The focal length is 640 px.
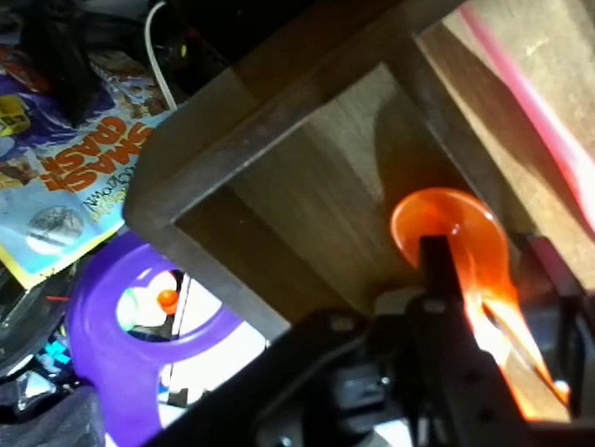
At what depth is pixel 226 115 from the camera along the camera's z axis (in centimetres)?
15.5

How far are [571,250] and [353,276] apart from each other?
0.081 metres

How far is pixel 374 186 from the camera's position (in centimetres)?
20.2

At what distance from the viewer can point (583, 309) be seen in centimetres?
12.2

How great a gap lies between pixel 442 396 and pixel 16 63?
0.642 m

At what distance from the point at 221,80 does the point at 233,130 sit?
0.038 metres

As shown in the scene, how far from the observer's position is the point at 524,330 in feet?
0.746

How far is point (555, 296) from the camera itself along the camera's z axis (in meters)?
0.134

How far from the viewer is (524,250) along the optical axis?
0.161 meters

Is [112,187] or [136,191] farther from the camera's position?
[112,187]

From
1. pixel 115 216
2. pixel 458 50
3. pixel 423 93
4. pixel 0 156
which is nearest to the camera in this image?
pixel 423 93

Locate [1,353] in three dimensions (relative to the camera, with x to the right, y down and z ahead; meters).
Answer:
(-0.267, 0.118, 0.623)

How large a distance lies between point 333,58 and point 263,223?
0.079m

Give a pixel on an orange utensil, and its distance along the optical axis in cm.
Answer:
(478,242), 20.2 cm

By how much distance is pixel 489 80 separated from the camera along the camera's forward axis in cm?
18.4

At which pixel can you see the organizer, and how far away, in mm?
[283,116], 143 mm

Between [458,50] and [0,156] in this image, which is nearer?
[458,50]

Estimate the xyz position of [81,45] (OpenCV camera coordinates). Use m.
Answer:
(-0.213, -0.178, 0.661)

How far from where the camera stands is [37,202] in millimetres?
573
